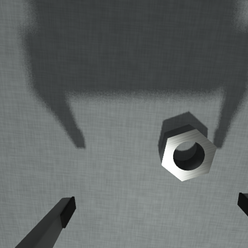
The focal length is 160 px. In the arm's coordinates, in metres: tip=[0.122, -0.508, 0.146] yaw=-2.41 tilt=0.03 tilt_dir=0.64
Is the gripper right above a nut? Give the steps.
Nut: pixel (192, 163)
Going straight down, the gripper lands at: (152, 168)
Offset right in the picture ~ 0.033 m
Offset up in the picture ~ 0.010 m
Picture right, in the arm's axes = (cos(yaw), sin(yaw)) = (cos(-2.41), sin(-2.41)) = (-0.744, -0.668)
Picture up, in the arm's axes = (-sin(yaw), cos(yaw)) = (0.668, -0.744)
Move = offset right * picture right + offset up * picture up = 0.033 * (-0.744, -0.668) + 0.010 * (0.668, -0.744) = (-0.018, -0.029) m
Goal = tip + move = (0.122, -0.508) + (-0.018, -0.029) = (0.104, -0.537) m
Length of the move = sqrt((-0.018)**2 + (-0.029)**2) = 0.034 m
Lined up (within 0.02 m)? 0.034 >= 0.02, so no
